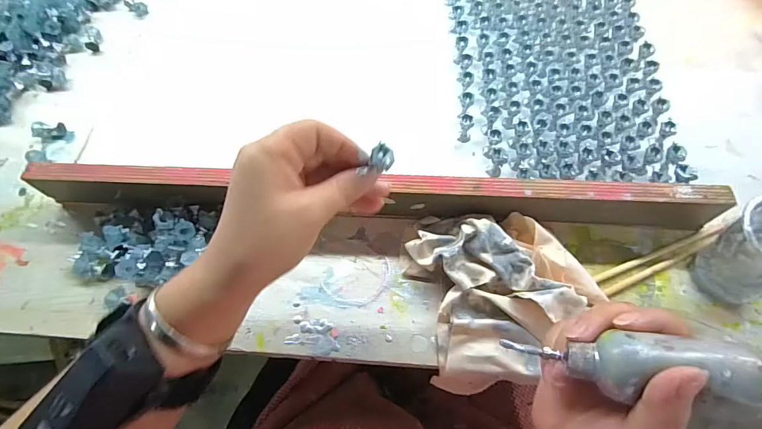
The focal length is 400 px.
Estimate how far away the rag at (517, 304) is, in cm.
31.9
